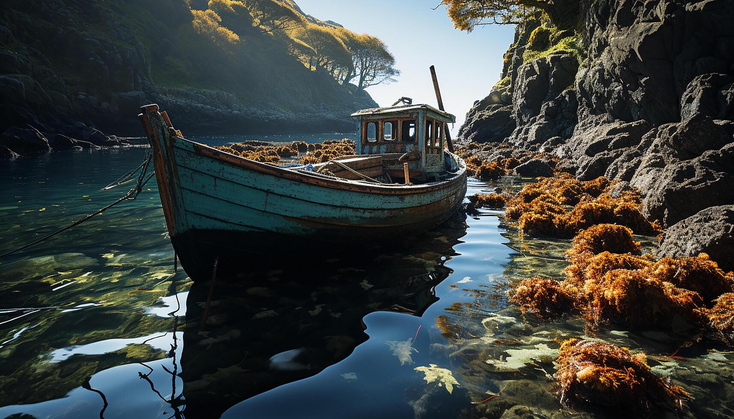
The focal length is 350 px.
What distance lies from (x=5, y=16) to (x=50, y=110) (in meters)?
10.5

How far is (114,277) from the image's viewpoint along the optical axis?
5570mm

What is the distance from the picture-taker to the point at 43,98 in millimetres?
29266

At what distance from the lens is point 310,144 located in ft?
110

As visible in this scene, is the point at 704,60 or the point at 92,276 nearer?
the point at 92,276

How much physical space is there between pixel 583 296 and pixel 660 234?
376cm

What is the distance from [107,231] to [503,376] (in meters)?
9.00

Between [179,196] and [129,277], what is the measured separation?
1998 mm

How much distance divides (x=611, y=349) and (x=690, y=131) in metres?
8.64

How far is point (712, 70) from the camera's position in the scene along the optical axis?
35.7 ft

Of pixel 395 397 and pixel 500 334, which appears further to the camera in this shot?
pixel 500 334

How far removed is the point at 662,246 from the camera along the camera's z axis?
19.3 feet

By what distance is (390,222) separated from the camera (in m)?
6.62

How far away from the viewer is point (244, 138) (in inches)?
1933

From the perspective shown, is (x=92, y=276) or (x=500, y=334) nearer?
(x=500, y=334)

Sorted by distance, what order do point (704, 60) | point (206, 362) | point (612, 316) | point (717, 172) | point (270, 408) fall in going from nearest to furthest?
point (270, 408) → point (206, 362) → point (612, 316) → point (717, 172) → point (704, 60)

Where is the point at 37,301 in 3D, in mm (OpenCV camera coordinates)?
(-4453, 1242, 4688)

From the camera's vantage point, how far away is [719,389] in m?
2.75

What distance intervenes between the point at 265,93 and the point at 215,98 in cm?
2075

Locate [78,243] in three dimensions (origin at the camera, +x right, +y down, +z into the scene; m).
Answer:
(-6.09, 0.72, 7.30)

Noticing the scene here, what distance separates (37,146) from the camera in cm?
2522

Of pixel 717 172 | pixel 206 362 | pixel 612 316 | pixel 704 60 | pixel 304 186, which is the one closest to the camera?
pixel 206 362

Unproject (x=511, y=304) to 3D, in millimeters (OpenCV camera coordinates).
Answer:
(1902, 1252, 4555)
